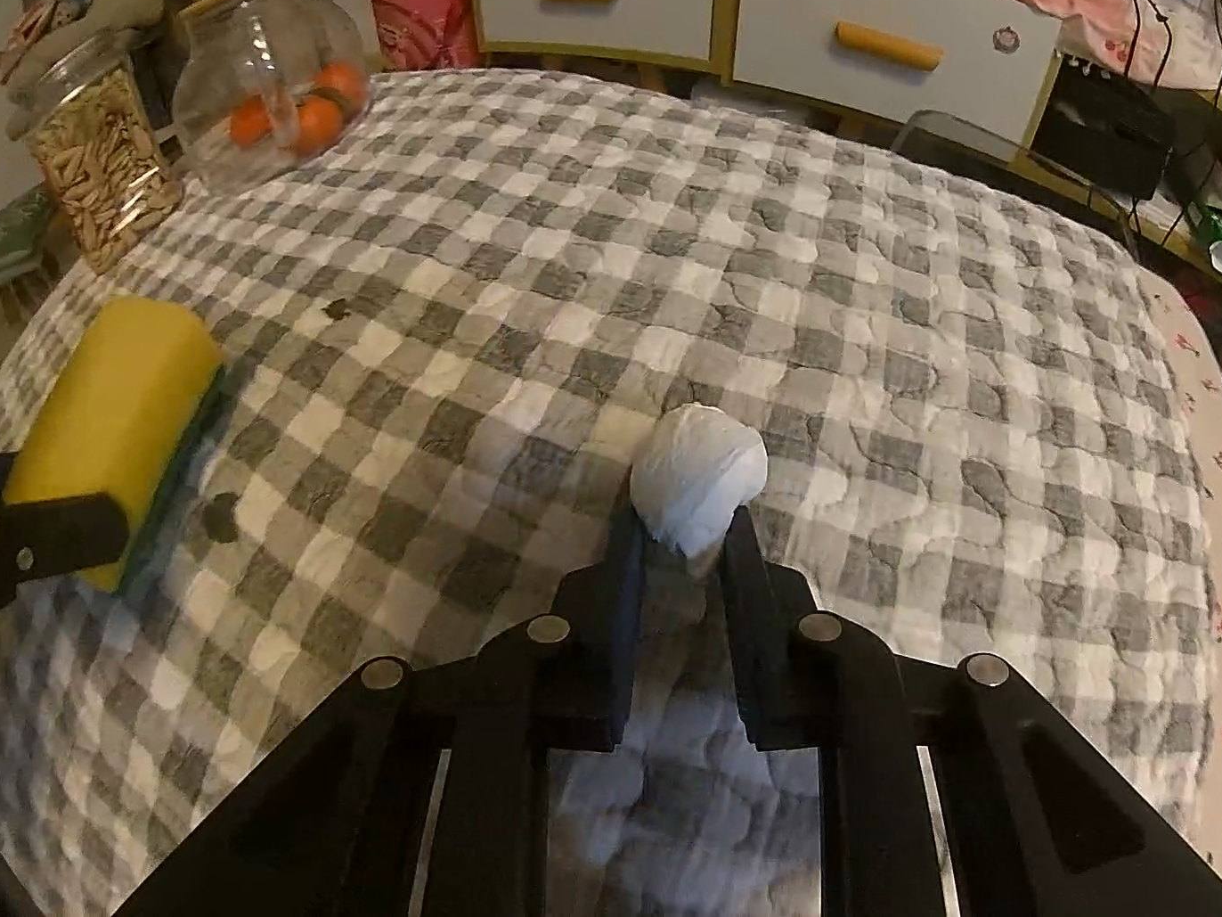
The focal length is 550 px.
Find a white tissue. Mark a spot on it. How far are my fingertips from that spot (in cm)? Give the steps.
Where the fingertips would meet: at (687, 537), depth: about 12.9 cm
White tissue: at (702, 464), depth: about 11.4 cm
Ahead = object depth - fingertip depth = 11.4 - 12.9 = -1.5 cm
Right of the fingertips: about 0.3 cm
Down from the fingertips: about -2.0 cm
Distance = sqrt(ahead^2 + right^2 + down^2) = sqrt((-1.5)^2 + 0.3^2 + (-2.0)^2) = 2.5 cm
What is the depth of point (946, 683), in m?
0.064
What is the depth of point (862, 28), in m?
0.480
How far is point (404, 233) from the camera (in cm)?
19.3
